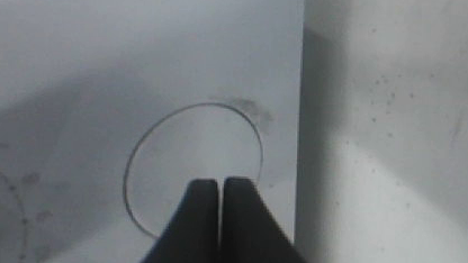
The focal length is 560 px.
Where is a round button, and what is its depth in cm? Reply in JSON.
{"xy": [208, 139], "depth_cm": 13.2}
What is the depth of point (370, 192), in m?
0.149
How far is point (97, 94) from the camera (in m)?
0.117
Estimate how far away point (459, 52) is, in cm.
11.5
